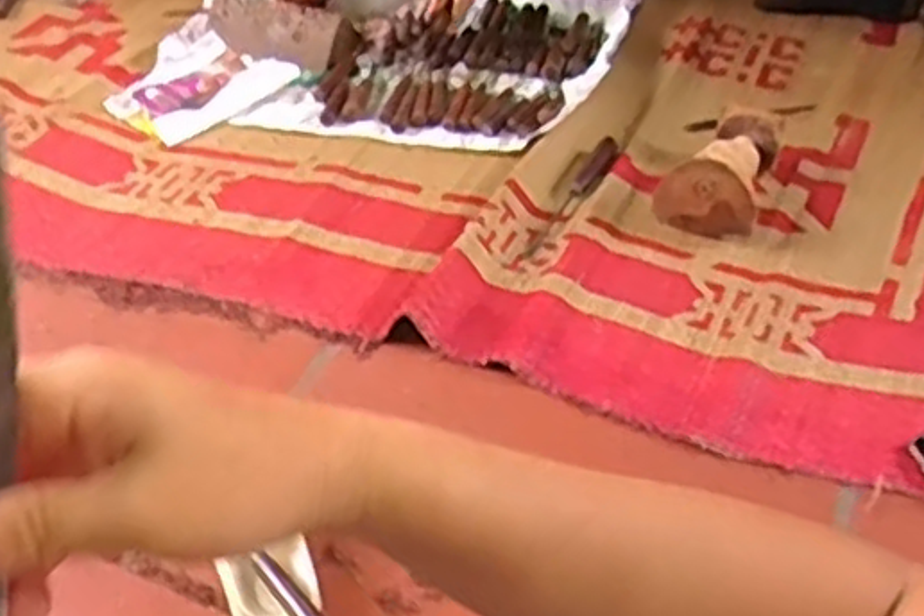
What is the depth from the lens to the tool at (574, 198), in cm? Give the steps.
Edges: (615, 137), (525, 259)
Actual size across the view ~ 18.6 cm
Size in the image = sqrt((615 - 525)**2 + (259 - 137)**2) = 152 px
Focal length ~ 1030 px
Depth = focal length * actual size / size in the image = 1030 * 18.6 / 152 = 126.0 cm
